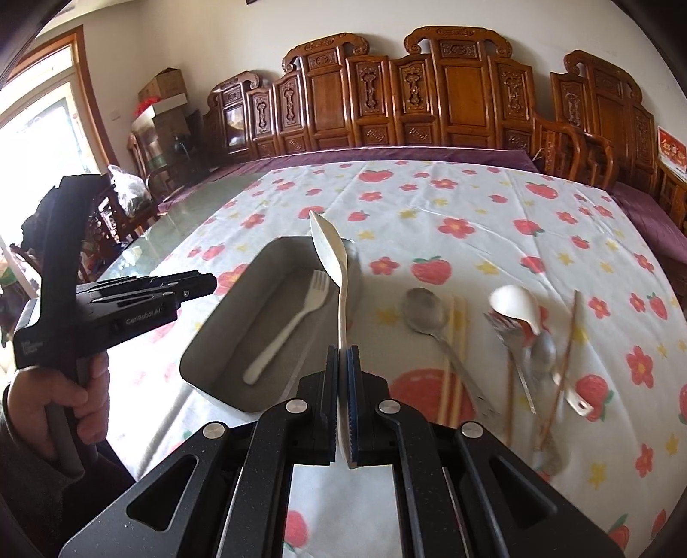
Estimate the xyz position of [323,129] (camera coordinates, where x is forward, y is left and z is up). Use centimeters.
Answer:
(124.8, 10.2, 86.9)

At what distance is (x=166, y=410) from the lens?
0.745ft

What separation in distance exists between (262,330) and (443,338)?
0.635 feet

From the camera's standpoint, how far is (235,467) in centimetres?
6.4

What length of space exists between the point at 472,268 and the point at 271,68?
1.670 metres

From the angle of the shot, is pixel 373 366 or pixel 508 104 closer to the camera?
pixel 373 366

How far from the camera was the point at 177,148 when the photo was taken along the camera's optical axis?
139.5 centimetres

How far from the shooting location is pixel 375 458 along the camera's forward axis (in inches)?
2.60

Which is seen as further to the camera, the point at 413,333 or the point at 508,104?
the point at 508,104

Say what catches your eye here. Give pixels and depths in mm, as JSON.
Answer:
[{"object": "white plastic spoon", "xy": [329, 249], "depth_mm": 157}, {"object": "white ceramic spoon", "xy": [515, 307], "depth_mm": 220}, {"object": "metal spoon", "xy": [423, 313], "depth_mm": 264}, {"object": "fork", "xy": [292, 326], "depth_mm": 275}]

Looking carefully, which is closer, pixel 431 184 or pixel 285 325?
pixel 285 325

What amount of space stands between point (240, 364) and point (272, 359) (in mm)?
38

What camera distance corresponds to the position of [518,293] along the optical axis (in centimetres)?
22.6

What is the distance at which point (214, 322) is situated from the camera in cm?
24.8

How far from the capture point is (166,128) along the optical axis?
132.8 centimetres

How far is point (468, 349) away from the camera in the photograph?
8.79 inches

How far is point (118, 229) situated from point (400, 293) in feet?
5.468

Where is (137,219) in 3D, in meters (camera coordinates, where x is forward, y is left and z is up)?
(1.343, 1.376, 0.476)
